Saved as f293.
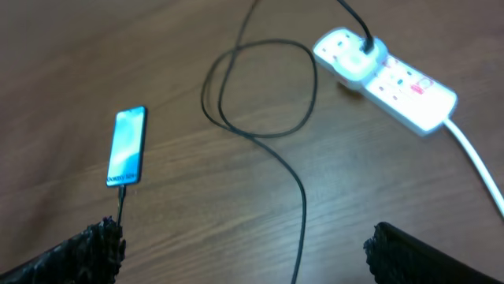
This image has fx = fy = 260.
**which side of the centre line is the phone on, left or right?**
left

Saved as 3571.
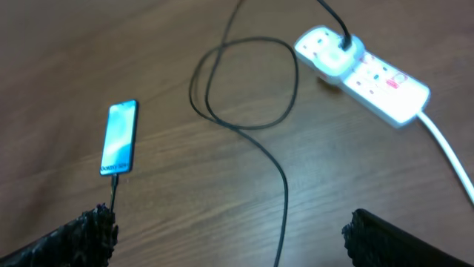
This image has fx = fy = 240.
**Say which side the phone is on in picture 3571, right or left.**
left

